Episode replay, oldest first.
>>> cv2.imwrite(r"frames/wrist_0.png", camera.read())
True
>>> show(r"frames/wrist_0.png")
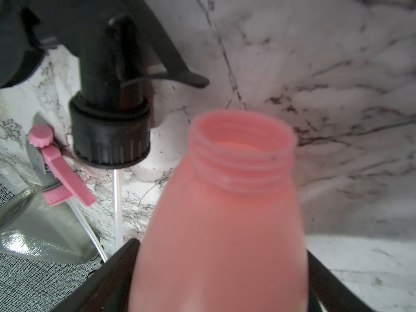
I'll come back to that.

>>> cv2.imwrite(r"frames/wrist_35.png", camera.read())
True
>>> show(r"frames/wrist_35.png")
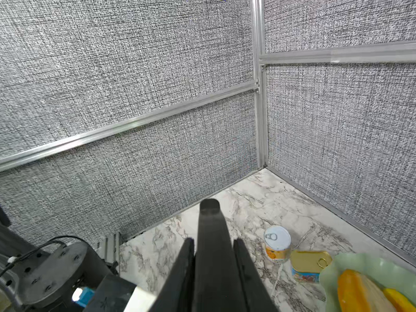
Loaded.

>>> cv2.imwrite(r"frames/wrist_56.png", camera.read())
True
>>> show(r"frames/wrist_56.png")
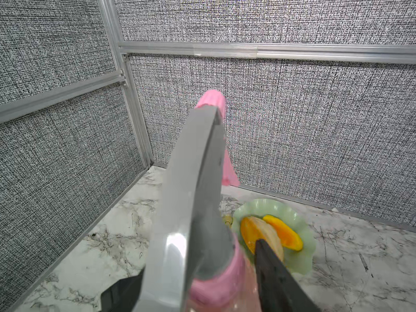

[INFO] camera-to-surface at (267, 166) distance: 25.7 in
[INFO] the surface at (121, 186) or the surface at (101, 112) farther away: the surface at (121, 186)
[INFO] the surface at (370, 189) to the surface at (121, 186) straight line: 36.2 in
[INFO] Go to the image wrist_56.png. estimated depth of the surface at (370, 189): 21.0 in
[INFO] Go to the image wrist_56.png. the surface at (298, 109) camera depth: 20.0 in
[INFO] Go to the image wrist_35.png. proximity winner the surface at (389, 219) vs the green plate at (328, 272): the green plate at (328, 272)
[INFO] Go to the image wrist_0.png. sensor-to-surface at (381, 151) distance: 2.1 in
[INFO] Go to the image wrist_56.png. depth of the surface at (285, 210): 21.7 in
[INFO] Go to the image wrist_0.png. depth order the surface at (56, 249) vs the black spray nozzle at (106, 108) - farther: the surface at (56, 249)
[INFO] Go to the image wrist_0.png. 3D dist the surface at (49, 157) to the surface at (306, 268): 7.7 in
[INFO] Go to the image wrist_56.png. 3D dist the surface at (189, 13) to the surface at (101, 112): 16.7 in
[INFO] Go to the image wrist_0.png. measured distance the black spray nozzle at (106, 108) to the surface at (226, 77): 1.8 in
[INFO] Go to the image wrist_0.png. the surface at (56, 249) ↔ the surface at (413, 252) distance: 15.7 in
